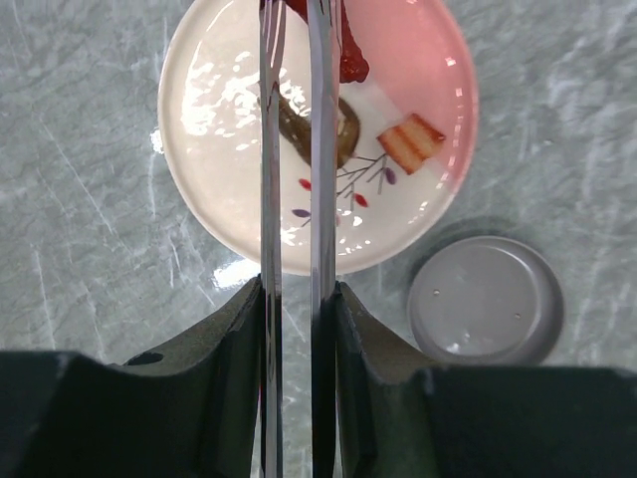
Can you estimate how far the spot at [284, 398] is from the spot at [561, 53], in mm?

~336 mm

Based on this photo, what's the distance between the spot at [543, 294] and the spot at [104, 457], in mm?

~319 mm

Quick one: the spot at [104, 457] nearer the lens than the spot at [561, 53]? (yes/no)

yes

